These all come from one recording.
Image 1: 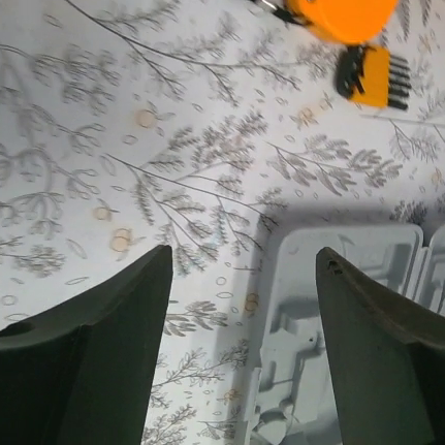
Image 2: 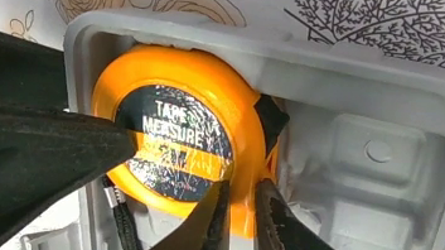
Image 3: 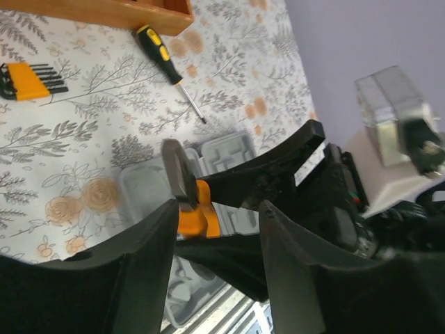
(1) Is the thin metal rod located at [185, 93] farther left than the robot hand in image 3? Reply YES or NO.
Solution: YES.
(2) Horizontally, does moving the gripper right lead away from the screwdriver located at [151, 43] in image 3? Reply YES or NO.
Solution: YES.
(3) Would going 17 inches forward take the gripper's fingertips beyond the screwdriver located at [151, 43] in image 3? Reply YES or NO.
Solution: YES.
